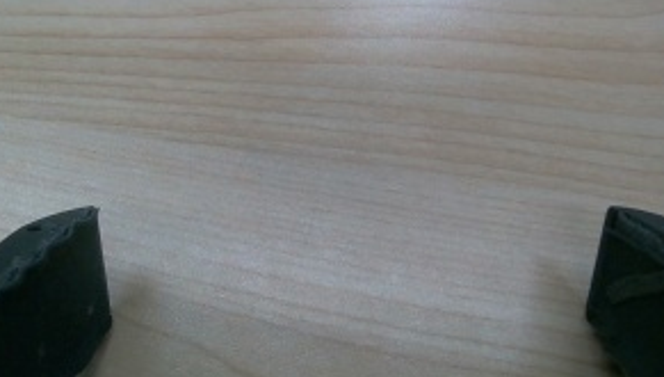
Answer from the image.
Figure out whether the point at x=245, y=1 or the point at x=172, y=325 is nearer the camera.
the point at x=172, y=325
